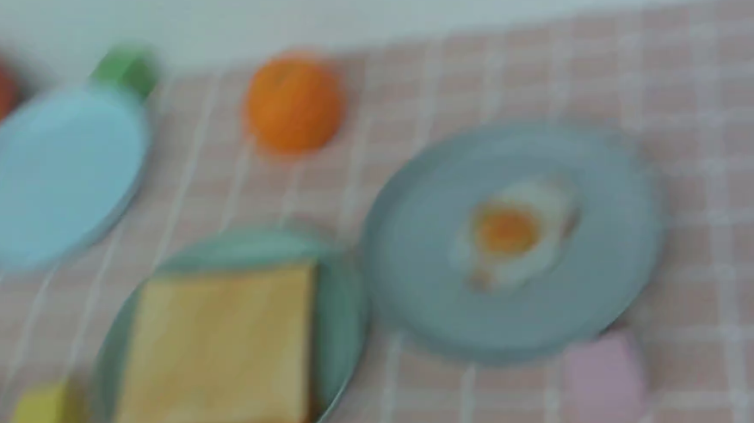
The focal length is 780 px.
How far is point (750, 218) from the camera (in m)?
0.47
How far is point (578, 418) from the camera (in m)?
0.42
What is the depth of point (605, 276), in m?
0.48
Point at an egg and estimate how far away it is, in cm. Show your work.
Location: (515, 230)
Edges: (459, 270), (576, 199)
Span in the image = √((576 − 459)² + (270 − 199)²) = 137 px
True span ≈ 8.9 cm
Distance = focal length × true span / span in the image = 780 × 8.9 / 137 = 50.7 cm
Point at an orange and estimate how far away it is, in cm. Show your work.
Location: (293, 97)
Edges: (294, 54), (294, 154)
Span in the image = 154 − 54 = 100 px
True span ≈ 7.2 cm
Distance = focal length × true span / span in the image = 780 × 7.2 / 100 = 56.2 cm
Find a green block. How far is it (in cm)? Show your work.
Location: (125, 70)
Edges: (102, 59), (156, 79)
Span in the image = √((156 − 102)² + (79 − 59)²) = 58 px
True span ≈ 4.9 cm
Distance = focal length × true span / span in the image = 780 × 4.9 / 58 = 65.9 cm
